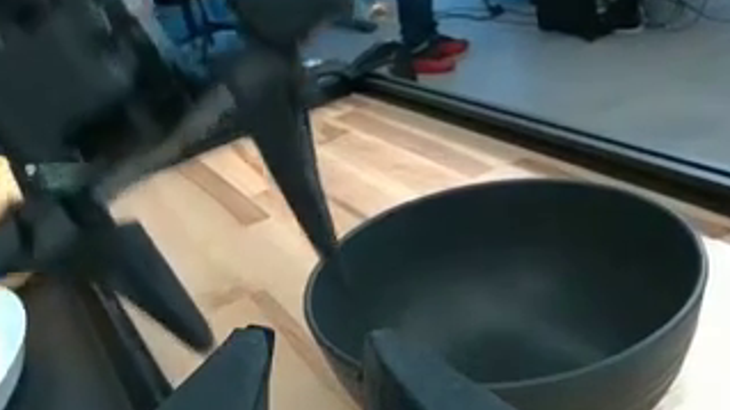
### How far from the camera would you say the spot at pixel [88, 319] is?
47.8 cm

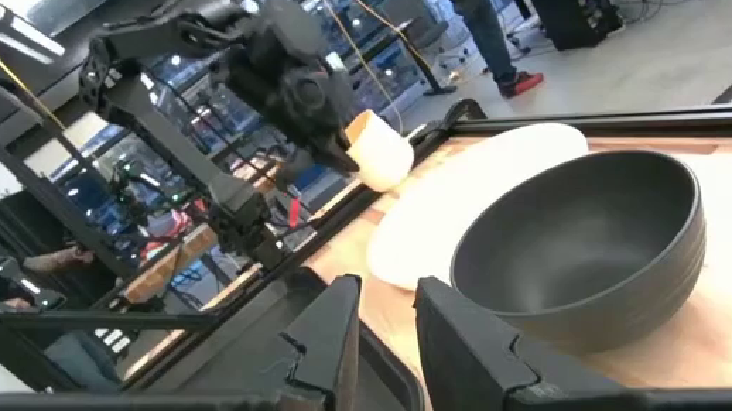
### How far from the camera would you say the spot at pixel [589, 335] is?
24.0 cm

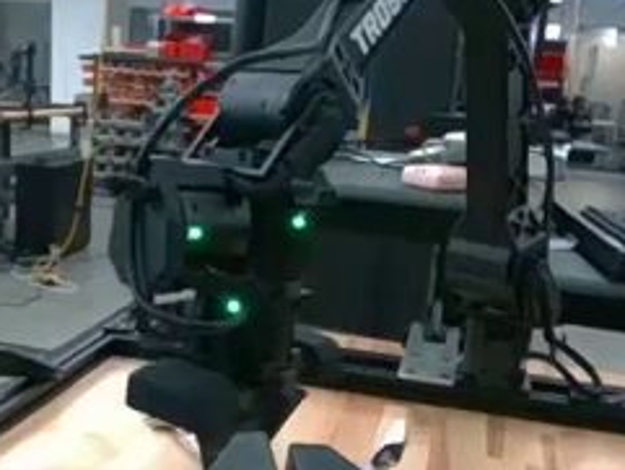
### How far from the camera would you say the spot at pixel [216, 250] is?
47.3 cm

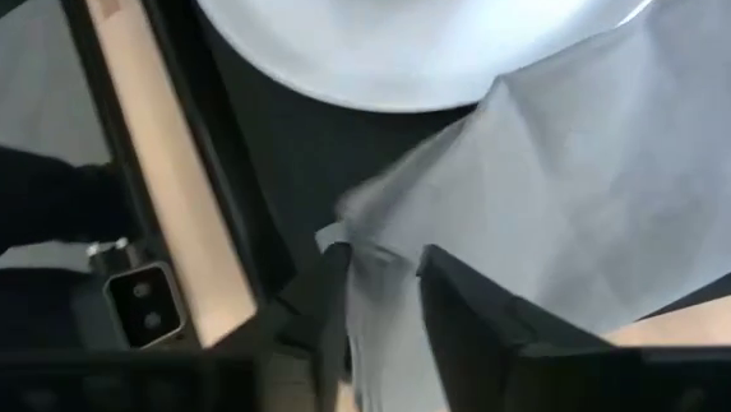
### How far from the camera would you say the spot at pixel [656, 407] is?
3.8 cm

